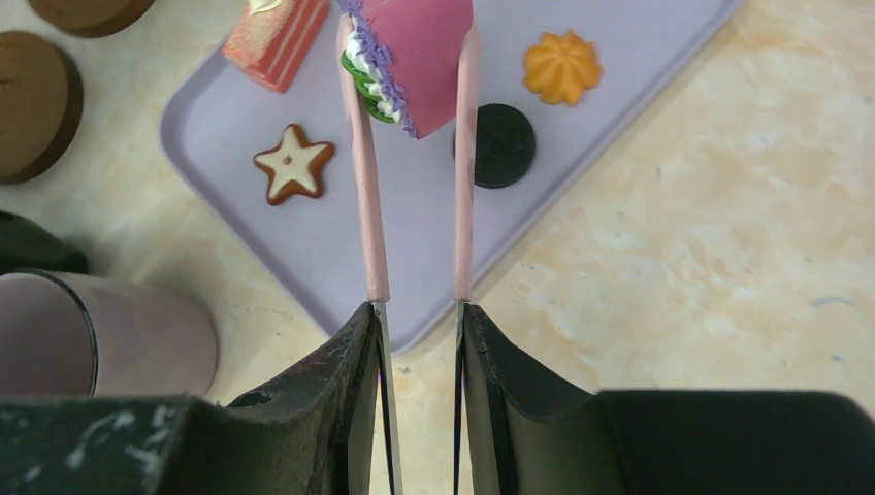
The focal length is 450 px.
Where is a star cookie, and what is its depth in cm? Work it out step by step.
Location: (293, 162)
Endpoints: (260, 169), (332, 156)
Span in the image = sqrt((332 - 260)^2 + (169 - 156)^2) = 73 px
Physical span: about 4.4 cm
Distance = focal length * physical span / span in the image = 450 * 4.4 / 73 = 27.1 cm
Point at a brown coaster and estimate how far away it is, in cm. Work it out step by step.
Location: (40, 83)
Endpoints: (41, 38), (41, 172)
Span in the image = 172 - 38 = 134 px
Physical span: about 9.6 cm
Distance = focal length * physical span / span in the image = 450 * 9.6 / 134 = 32.2 cm
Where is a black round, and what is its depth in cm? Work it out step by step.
Location: (506, 133)
Endpoints: (503, 186), (507, 105)
Span in the image = sqrt((507 - 503)^2 + (186 - 105)^2) = 81 px
Physical span: about 4.5 cm
Distance = focal length * physical span / span in the image = 450 * 4.5 / 81 = 25.0 cm
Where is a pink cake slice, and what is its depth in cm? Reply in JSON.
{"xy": [271, 36], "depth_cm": 24.9}
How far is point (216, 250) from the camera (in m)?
0.28
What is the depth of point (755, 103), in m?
0.24
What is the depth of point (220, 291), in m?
0.27
